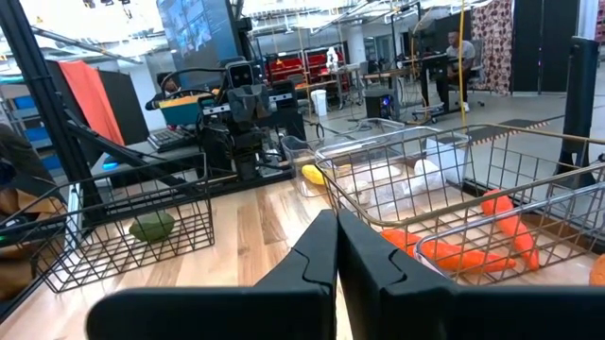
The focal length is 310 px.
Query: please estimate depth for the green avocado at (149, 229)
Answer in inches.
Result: 22 in.
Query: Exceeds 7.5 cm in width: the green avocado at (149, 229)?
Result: No.
